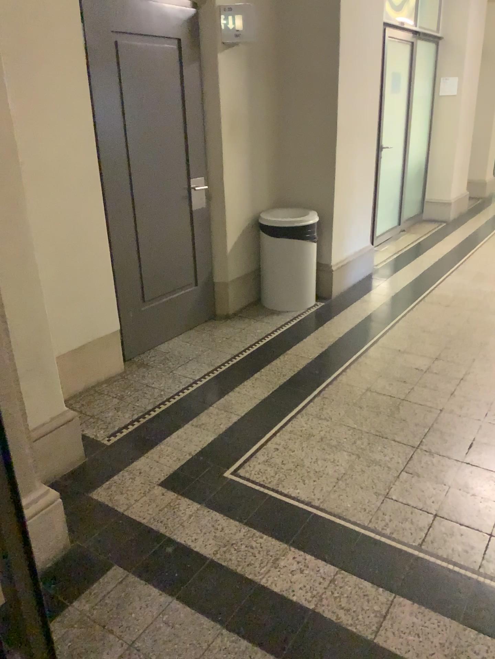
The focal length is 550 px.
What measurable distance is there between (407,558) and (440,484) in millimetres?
464

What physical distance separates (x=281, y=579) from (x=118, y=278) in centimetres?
199

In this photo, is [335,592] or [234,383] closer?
[335,592]

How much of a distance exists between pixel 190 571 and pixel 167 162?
2478mm

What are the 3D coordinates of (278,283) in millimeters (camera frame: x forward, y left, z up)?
(4254, -249, 305)

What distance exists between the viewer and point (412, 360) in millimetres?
3375

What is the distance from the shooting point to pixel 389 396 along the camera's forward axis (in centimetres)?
298

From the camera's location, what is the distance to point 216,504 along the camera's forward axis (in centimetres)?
220

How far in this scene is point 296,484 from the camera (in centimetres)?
231

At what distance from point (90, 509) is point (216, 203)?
2.39 metres

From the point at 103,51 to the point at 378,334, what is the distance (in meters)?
2.42

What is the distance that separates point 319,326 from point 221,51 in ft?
6.51

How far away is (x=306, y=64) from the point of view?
4.05 metres

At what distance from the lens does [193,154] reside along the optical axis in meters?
3.67

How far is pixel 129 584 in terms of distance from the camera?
6.03 ft

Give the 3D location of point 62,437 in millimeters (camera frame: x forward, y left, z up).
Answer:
(2361, 797, -499)

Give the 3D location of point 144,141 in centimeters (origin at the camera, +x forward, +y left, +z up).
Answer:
(325, 61, 108)

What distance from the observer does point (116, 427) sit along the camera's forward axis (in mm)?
2748

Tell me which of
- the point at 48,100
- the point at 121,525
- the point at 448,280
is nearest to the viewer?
the point at 121,525

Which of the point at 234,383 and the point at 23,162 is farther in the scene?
the point at 234,383

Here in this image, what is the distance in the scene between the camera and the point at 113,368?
3.27m

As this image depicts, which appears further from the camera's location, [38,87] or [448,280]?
[448,280]

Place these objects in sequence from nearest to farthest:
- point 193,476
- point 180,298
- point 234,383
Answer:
1. point 193,476
2. point 234,383
3. point 180,298
